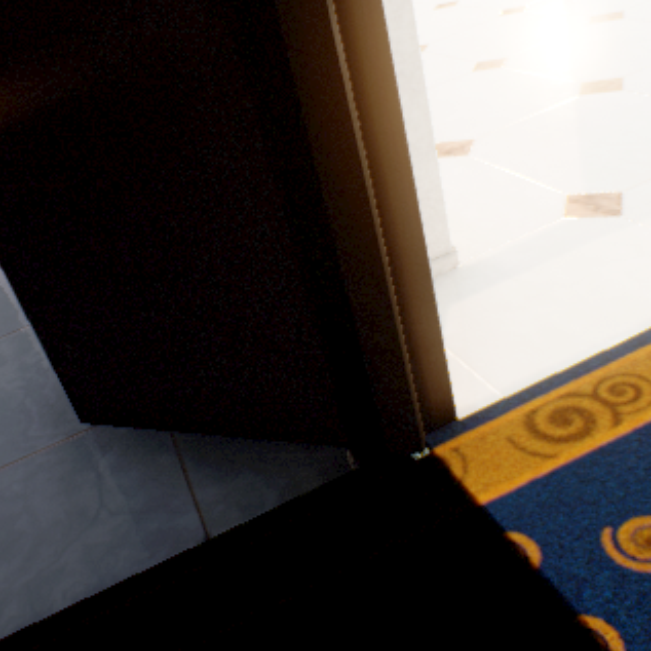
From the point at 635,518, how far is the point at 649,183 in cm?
132

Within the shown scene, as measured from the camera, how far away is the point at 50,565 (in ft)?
4.94

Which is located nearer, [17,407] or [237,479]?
[237,479]

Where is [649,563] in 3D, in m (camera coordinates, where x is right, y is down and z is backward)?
(0.53, 0.39, -1.30)

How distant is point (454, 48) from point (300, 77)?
329 centimetres

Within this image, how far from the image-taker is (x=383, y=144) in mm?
1200

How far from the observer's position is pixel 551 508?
141cm

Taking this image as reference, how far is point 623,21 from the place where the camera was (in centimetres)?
365

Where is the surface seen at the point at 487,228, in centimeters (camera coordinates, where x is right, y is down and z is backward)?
(52, -33, -227)

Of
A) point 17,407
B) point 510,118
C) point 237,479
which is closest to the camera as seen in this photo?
point 237,479

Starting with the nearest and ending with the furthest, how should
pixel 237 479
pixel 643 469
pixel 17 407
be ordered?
pixel 643 469
pixel 237 479
pixel 17 407

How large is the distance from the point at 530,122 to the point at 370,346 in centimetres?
189

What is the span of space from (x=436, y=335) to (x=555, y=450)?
331 millimetres

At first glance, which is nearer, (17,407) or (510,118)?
(17,407)

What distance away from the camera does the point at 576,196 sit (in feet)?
7.62

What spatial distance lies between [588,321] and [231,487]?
992mm

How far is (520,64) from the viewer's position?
3478 millimetres

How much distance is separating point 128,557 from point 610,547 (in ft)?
3.13

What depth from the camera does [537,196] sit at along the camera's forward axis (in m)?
2.37

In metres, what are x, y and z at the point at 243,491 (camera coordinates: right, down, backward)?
(-0.20, 0.38, -1.58)

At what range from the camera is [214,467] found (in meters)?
1.65

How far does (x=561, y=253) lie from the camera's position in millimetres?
2078
